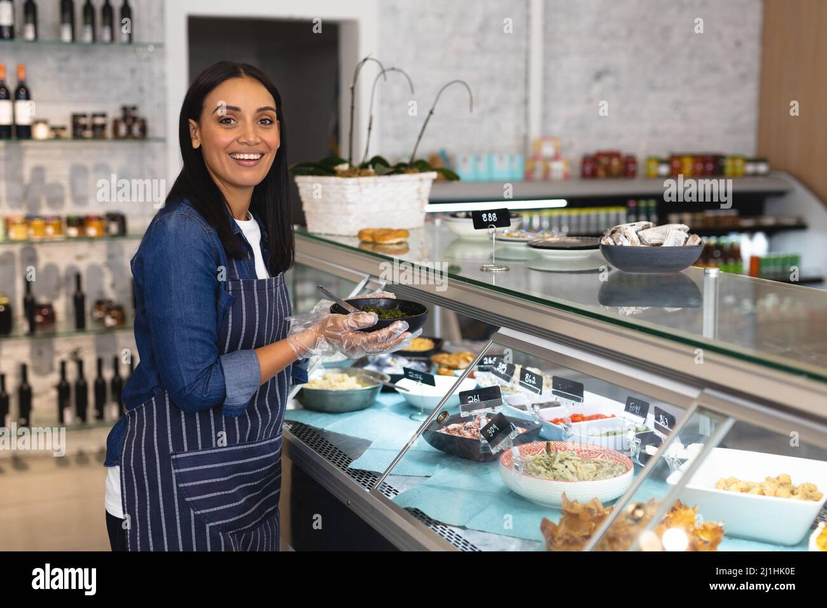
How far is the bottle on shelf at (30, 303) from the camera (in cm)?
504.3
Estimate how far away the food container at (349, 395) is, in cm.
290.6
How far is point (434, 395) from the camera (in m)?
2.842
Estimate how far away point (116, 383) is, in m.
5.203
